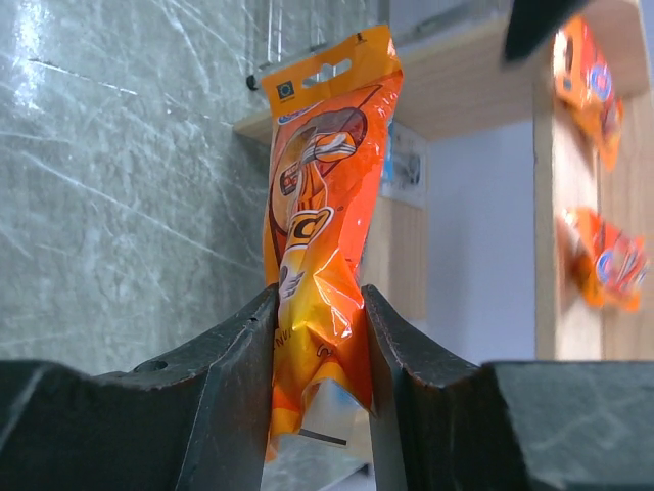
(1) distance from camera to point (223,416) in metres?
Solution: 0.075 meters.
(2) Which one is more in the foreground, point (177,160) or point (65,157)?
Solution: Point (65,157).
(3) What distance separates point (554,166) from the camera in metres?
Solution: 0.300 meters.
